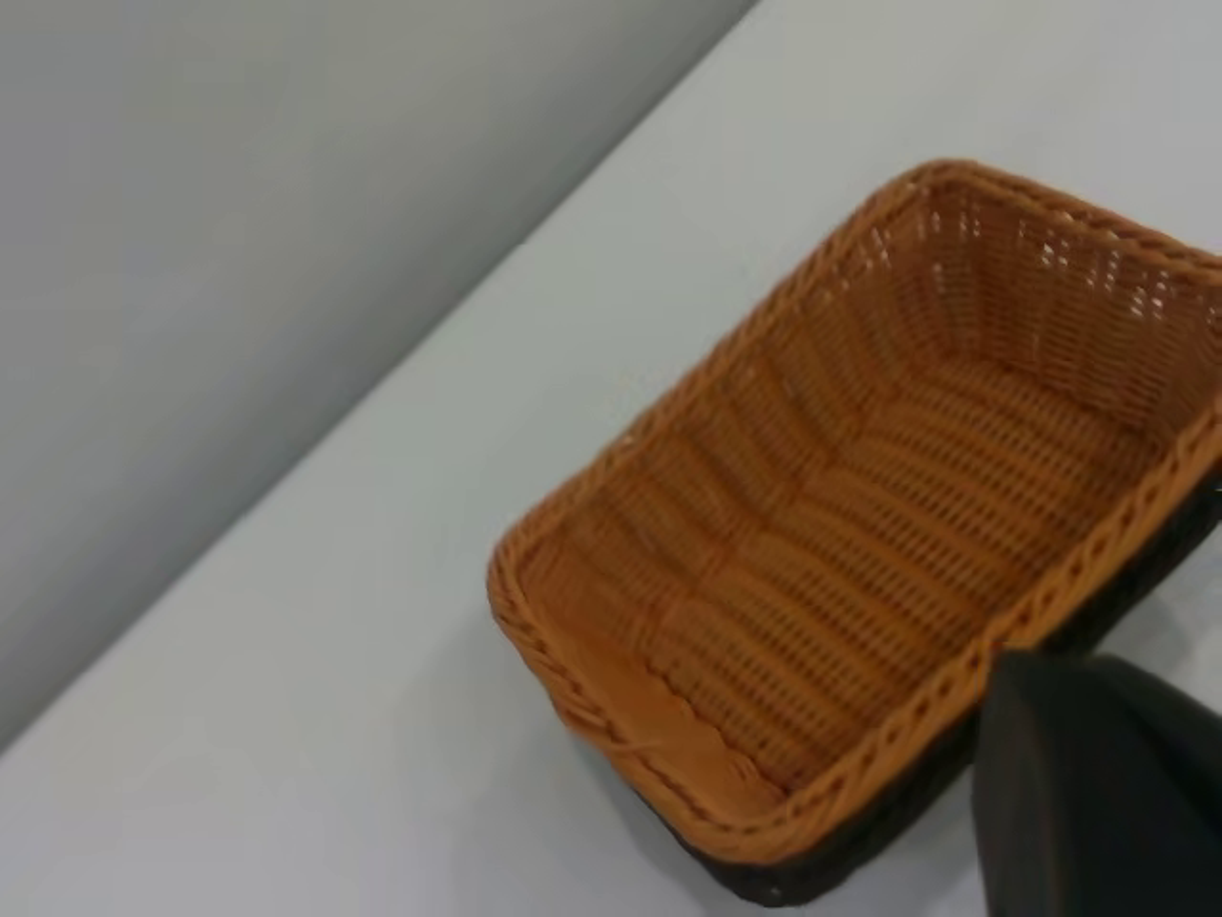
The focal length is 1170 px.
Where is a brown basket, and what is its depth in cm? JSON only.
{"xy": [879, 553], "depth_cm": 53.9}
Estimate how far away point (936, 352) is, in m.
0.590
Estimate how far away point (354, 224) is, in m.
0.809
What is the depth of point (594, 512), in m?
0.532
